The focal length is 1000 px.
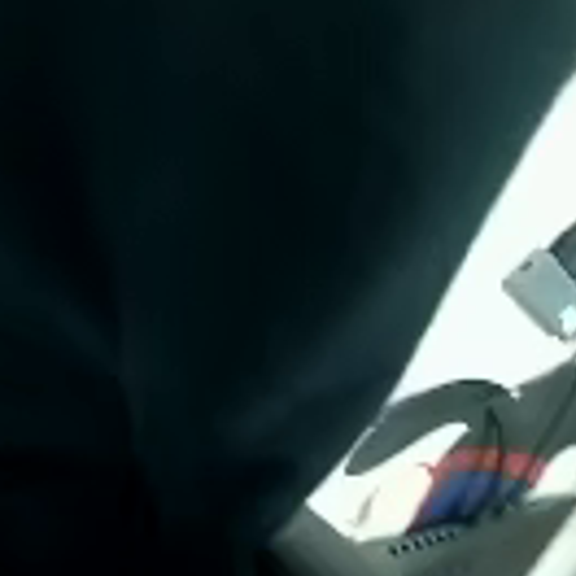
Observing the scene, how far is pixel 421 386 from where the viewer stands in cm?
68.6

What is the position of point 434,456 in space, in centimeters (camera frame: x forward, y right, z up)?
(74.8, 10.7, -12.4)

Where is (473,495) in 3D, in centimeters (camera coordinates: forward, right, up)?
(82.5, 14.9, -16.7)

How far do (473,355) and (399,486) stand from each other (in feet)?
0.37

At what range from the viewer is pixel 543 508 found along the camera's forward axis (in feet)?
3.06

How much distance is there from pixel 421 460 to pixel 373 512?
5.2cm

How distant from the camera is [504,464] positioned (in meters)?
0.83

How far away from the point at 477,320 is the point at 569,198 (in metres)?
0.10

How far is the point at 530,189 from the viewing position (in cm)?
64.4

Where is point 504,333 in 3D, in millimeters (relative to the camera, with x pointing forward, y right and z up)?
(718, 150, -32)

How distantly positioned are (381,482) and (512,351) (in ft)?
0.44

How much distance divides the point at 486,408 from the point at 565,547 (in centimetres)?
33.7

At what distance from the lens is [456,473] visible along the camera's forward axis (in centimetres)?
78.7

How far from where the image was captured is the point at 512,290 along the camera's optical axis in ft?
2.28

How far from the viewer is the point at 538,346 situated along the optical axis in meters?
0.76

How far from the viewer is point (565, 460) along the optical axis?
903mm

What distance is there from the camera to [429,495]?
2.549 feet
